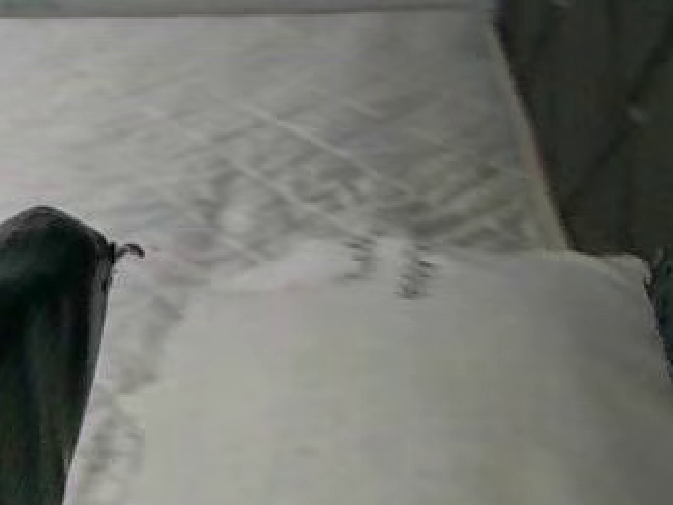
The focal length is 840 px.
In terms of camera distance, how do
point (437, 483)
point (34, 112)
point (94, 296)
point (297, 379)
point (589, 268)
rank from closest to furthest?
point (94, 296)
point (437, 483)
point (297, 379)
point (589, 268)
point (34, 112)

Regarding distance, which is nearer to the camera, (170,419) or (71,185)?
(170,419)

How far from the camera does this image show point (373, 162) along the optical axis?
88.2cm

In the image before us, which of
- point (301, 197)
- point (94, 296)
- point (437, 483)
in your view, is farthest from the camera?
point (301, 197)

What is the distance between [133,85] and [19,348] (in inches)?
40.47

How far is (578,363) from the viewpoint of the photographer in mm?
432

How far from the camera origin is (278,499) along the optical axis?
34.9 cm

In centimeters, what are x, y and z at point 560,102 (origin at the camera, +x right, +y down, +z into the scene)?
(20.6, -13.9, 78.3)

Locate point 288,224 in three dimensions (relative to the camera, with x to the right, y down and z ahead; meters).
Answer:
(-0.045, -0.027, 0.798)

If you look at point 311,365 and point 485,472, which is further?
point 311,365

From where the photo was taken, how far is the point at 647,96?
53.9cm

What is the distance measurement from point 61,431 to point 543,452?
323 mm

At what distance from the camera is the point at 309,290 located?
20.55 inches

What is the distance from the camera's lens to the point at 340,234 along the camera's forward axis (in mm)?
783

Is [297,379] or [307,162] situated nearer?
[297,379]

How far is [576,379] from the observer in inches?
16.61

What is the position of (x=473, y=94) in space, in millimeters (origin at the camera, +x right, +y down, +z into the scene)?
(160, -186, 992)

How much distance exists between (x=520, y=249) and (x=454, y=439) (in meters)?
0.403

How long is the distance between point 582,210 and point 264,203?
0.302 meters

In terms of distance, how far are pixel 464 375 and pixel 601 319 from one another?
96mm

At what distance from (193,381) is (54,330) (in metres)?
0.377

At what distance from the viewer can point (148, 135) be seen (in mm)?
943

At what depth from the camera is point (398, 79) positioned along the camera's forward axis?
3.392 feet
